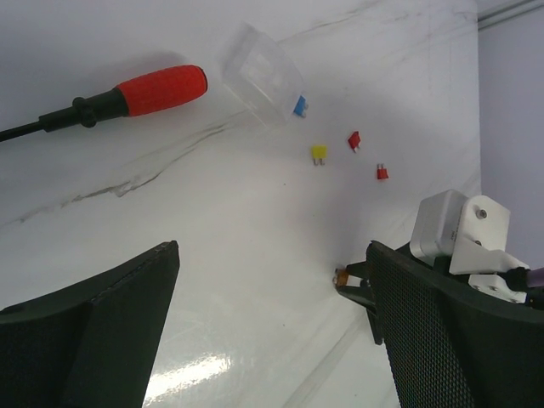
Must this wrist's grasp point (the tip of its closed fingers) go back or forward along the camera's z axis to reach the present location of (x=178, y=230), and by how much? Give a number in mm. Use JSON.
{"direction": "forward", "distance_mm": 74}

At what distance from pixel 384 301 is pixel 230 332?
0.16 m

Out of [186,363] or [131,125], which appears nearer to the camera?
[131,125]

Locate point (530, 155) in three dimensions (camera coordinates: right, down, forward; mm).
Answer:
(538, -103, 684)

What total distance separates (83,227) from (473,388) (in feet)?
0.62

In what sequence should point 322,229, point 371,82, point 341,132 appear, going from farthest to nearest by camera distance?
point 371,82
point 341,132
point 322,229

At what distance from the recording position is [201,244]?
236 millimetres

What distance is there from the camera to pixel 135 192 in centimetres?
20.5

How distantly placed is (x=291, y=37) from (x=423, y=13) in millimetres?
334

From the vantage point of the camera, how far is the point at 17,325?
0.218 feet

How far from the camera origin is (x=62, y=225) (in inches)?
6.99

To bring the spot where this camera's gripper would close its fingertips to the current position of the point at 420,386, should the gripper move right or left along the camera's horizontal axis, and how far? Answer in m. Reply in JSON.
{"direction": "right", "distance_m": 0.046}

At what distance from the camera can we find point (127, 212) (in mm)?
201

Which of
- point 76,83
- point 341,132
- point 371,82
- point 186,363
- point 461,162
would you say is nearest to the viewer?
point 76,83

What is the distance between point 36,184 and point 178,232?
0.280ft

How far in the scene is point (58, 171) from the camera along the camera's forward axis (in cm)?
17.7

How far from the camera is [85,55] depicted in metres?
0.19

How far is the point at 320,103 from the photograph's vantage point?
330mm

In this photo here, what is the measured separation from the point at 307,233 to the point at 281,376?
126 mm

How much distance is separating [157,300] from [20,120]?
119 millimetres

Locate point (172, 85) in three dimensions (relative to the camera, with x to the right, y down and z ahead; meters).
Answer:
(-0.060, -0.073, 0.201)

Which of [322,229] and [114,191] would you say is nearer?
[114,191]

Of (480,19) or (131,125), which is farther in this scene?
(480,19)

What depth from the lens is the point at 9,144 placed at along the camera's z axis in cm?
16.3

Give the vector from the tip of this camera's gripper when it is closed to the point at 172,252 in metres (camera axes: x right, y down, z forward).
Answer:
(-0.038, 0.003, 0.000)

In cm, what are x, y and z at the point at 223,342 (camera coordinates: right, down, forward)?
(-3.6, 10.1, 24.6)

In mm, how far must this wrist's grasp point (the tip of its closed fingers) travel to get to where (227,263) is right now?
107
